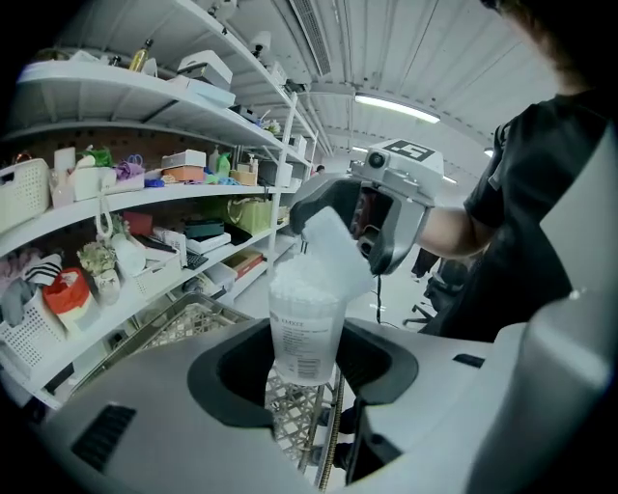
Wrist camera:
Question: The cotton swab container seen at <304, 334> closer than pixel <322, 148>?
Answer: Yes

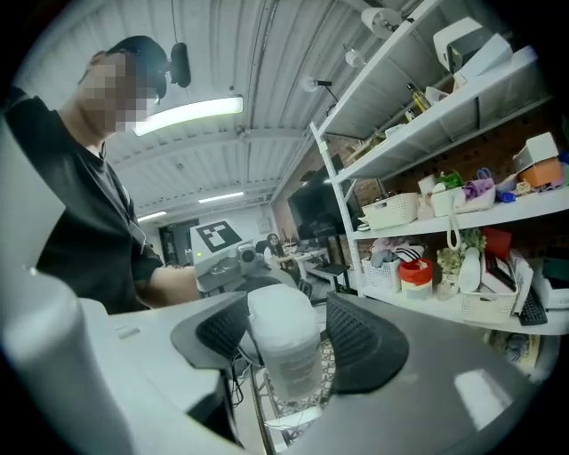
Question: Pixel <230, 215> closer than pixel <320, 159>?
Answer: No

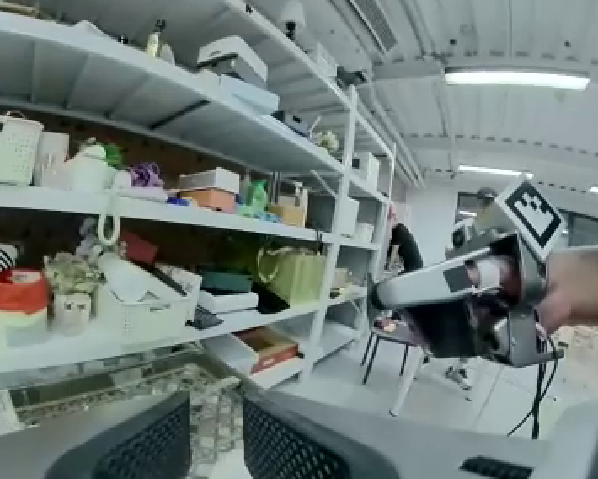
Question: The shelves seen at <110, 201> closer than pixel <389, 140>?
Answer: Yes

